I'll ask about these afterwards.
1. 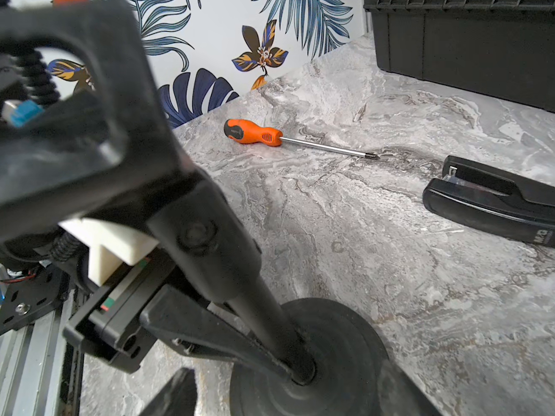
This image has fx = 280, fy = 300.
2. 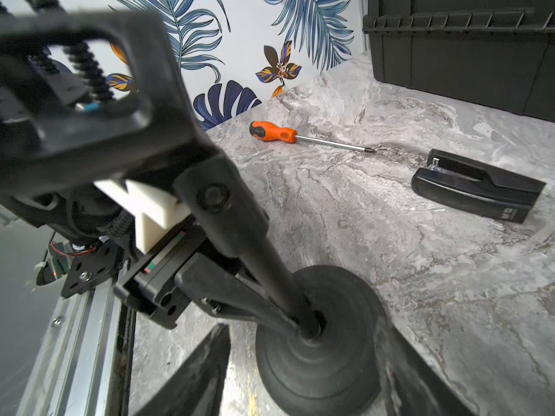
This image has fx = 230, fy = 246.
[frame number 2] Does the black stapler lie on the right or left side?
right
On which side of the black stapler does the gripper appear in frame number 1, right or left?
left
